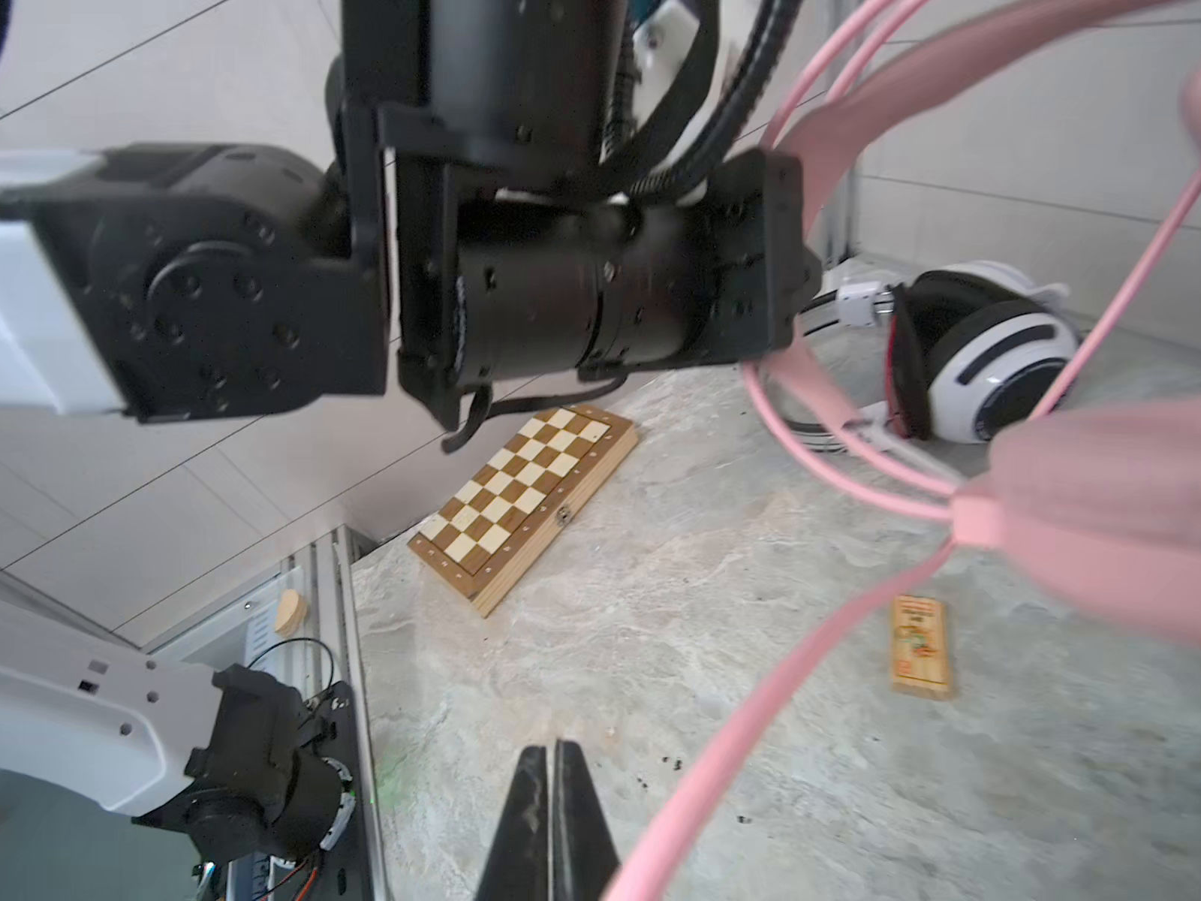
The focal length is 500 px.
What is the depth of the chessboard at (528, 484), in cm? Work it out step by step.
Physical size ≈ 23.5 cm
Endpoints: (445, 580), (596, 407)
Apparent size = sqrt((596 - 445)^2 + (580 - 407)^2) = 230 px
Depth = focal length * physical size / apparent size = 500 * 23.5 / 230 = 51.1 cm
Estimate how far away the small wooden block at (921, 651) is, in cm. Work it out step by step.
Physical size ≈ 6.0 cm
Endpoints: (921, 598), (921, 696)
Apparent size = 696 - 598 = 98 px
Depth = focal length * physical size / apparent size = 500 * 6.0 / 98 = 30.6 cm
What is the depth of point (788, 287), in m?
0.18
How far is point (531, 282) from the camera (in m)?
0.15
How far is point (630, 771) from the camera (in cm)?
34.6
